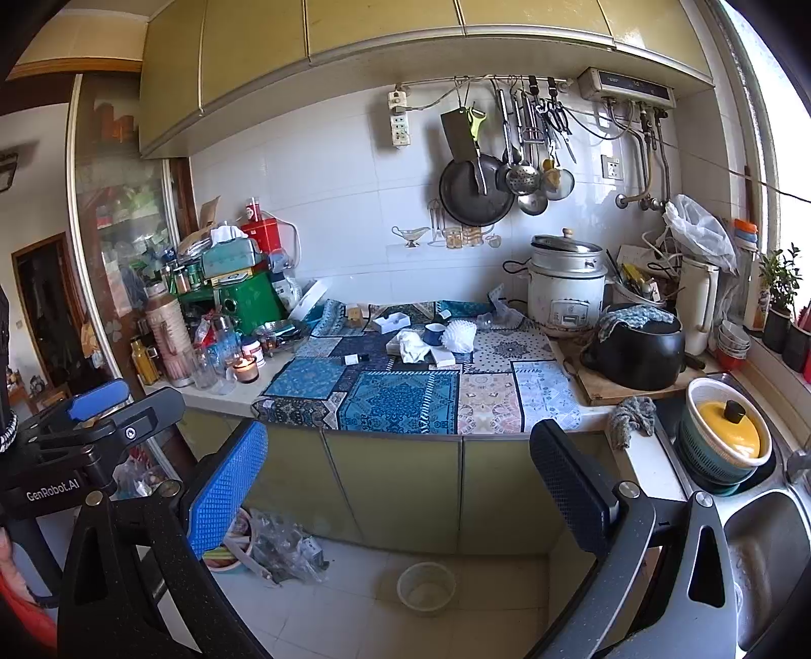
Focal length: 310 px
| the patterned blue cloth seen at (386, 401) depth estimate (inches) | 26.2 |
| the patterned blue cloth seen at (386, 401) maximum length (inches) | 9.7 |
